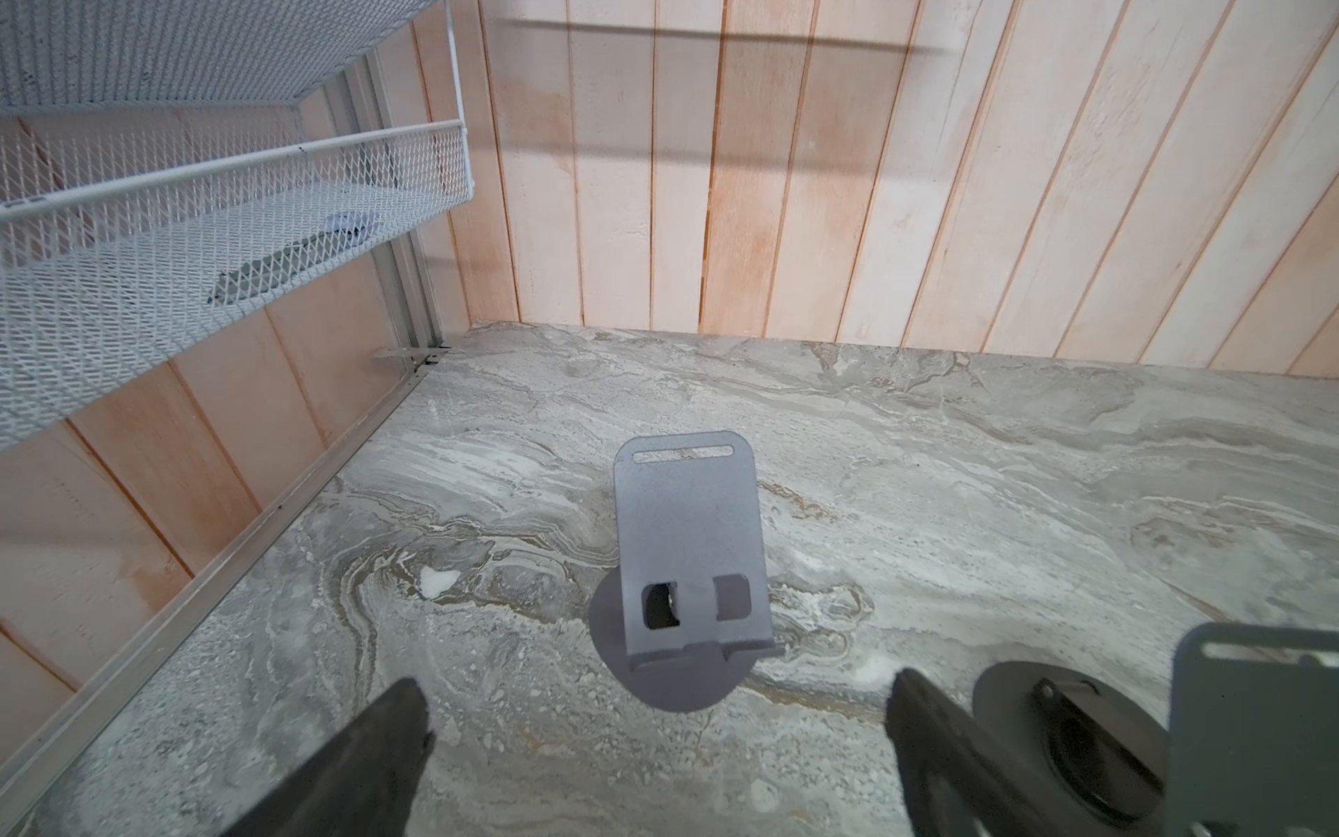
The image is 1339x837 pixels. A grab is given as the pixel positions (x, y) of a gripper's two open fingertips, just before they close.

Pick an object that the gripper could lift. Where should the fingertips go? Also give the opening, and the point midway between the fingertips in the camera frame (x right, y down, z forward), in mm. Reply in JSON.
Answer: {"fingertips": [[596, 527], [769, 509]], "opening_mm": 74, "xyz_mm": [12, 34, 197]}

